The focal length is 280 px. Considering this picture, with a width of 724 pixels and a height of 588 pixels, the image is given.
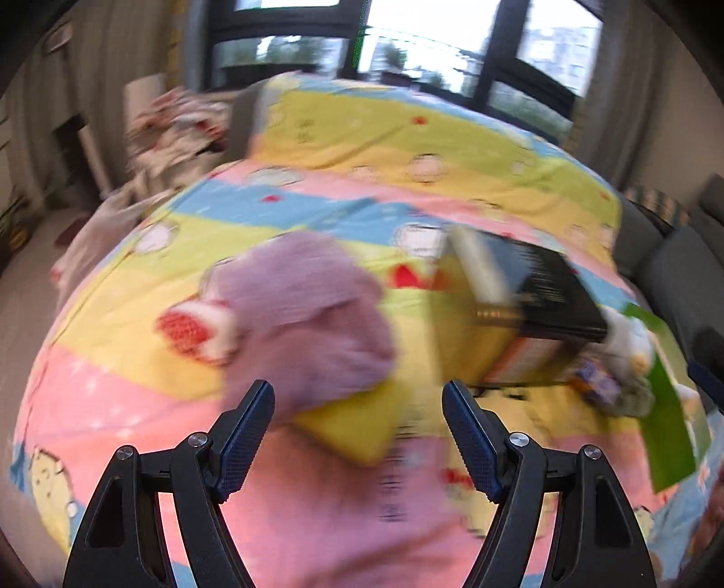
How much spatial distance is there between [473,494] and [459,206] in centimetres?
46.1

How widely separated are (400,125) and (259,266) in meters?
0.467

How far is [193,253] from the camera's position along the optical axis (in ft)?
0.897

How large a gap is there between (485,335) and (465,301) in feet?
0.103

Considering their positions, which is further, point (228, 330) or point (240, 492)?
point (228, 330)

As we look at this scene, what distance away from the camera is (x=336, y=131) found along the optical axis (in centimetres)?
48.3

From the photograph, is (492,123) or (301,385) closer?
(301,385)

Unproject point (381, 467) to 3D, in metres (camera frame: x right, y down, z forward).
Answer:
(0.015, 0.106, 0.167)

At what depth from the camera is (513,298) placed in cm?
16.8

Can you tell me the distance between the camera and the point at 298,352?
0.593 ft

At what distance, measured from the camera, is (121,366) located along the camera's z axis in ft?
0.552

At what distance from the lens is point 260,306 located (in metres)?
0.188

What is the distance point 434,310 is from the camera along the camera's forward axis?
25.5 centimetres

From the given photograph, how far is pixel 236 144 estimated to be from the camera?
1.632 feet

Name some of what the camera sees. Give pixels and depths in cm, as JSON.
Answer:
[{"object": "black box", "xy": [530, 308], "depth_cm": 16.4}, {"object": "purple plush toy", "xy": [308, 312], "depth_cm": 20.1}, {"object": "yellow sponge-like block", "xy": [349, 425], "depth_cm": 15.7}, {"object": "cartoon-print bedspread", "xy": [344, 136], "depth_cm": 48.8}]

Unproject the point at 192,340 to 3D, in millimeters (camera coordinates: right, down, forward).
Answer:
(-120, 22, 176)

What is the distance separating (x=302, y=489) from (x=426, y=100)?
2.315 ft

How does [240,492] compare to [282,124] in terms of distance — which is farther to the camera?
[282,124]
